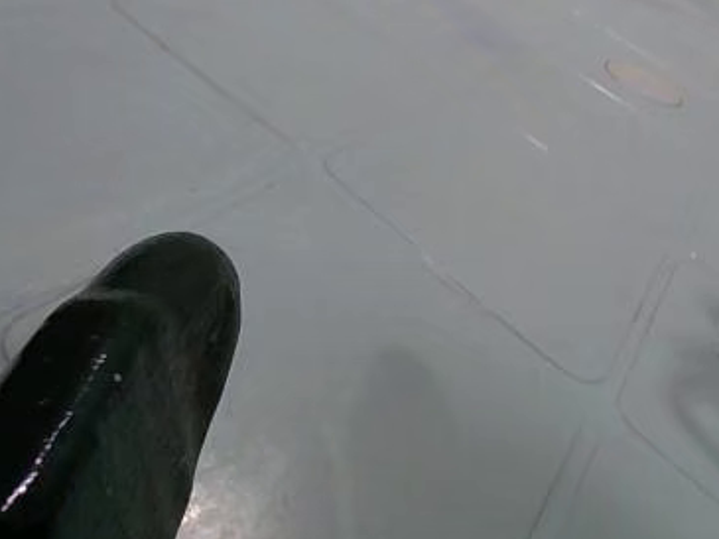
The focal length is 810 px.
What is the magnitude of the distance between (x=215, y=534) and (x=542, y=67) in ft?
1.05

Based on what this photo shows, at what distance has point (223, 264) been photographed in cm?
9.8

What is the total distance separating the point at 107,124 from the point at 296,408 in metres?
0.11

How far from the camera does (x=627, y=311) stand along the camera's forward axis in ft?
0.79

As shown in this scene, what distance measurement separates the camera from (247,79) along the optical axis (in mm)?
277

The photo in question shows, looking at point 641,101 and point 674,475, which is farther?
point 641,101

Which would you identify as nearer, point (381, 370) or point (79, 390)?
point (79, 390)

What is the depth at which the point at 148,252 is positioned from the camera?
9.2cm

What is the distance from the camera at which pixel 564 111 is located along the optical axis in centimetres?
35.9

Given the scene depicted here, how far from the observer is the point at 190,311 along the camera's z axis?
3.31 inches

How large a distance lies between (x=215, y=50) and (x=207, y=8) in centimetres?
3.7

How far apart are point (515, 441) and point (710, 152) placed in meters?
0.26

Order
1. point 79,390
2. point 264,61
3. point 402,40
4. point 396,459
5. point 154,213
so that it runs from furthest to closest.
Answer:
point 402,40, point 264,61, point 154,213, point 396,459, point 79,390

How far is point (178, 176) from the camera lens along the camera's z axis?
21.8 cm

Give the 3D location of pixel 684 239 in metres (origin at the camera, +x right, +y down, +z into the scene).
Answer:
(0.124, -0.011, 0.292)

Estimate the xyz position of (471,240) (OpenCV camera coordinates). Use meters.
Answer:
(0.035, -0.009, 0.242)

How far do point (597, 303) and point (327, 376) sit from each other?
10.0 cm

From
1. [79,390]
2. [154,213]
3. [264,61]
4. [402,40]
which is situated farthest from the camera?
[402,40]

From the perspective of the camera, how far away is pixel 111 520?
0.230ft

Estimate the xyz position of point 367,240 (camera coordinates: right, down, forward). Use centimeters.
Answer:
(0.3, -0.8, 22.4)

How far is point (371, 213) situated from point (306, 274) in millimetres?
40

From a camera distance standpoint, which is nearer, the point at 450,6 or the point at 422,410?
the point at 422,410

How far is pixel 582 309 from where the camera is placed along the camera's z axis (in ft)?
0.76
